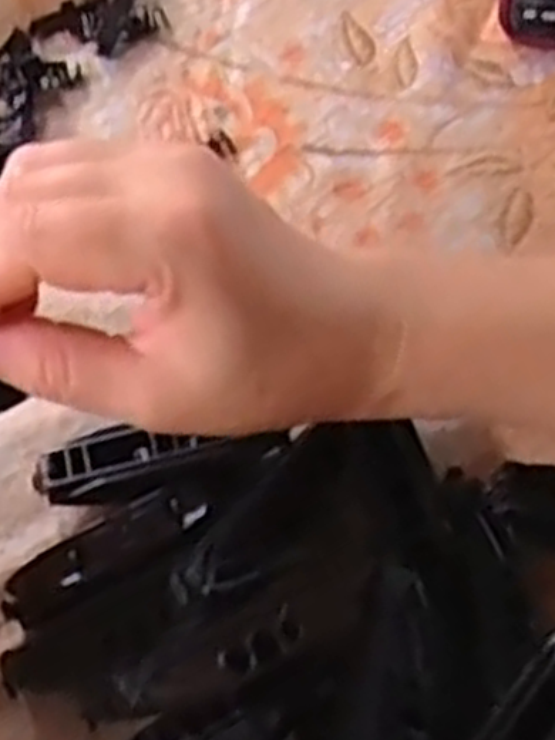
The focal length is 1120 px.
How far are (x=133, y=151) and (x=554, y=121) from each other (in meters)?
0.187

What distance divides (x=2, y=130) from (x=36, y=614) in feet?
0.588

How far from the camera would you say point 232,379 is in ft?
0.915

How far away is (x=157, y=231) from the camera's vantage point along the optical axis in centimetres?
25.8

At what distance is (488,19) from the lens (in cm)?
42.2

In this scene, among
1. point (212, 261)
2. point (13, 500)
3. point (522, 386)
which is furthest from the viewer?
point (13, 500)

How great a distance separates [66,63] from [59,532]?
0.189m

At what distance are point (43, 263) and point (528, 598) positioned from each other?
0.164m

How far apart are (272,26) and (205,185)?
0.193 meters

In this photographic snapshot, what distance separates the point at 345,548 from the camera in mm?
319

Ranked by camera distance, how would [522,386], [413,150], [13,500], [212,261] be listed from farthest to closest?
[413,150], [13,500], [522,386], [212,261]

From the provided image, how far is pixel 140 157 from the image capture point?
0.907 feet

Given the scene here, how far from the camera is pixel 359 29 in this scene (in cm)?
43.1

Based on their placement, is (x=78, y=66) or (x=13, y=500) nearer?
(x=13, y=500)

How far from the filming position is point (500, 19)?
16.49 inches

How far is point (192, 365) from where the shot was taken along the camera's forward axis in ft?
0.903

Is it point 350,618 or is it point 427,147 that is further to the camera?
point 427,147

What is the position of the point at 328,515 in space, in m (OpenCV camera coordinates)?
(0.014, 0.041, 0.322)

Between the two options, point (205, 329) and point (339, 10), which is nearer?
point (205, 329)

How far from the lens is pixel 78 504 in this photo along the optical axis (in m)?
0.343

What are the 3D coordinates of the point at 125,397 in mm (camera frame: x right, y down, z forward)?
(-38, 7, 279)

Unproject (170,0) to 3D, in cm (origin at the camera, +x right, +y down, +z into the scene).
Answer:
(-4.2, -14.6, 44.1)

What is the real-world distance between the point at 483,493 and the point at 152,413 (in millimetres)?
104
